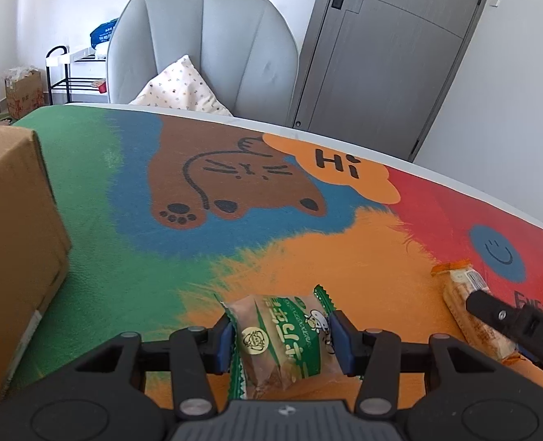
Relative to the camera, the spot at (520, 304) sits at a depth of 22 centimetres.
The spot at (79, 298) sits 16 centimetres from the camera.
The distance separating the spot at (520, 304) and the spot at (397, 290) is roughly 16 centimetres.
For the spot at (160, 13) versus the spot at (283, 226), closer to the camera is the spot at (283, 226).
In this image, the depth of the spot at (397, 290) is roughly 21 centimetres.
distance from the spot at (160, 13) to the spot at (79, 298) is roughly 66 centimetres
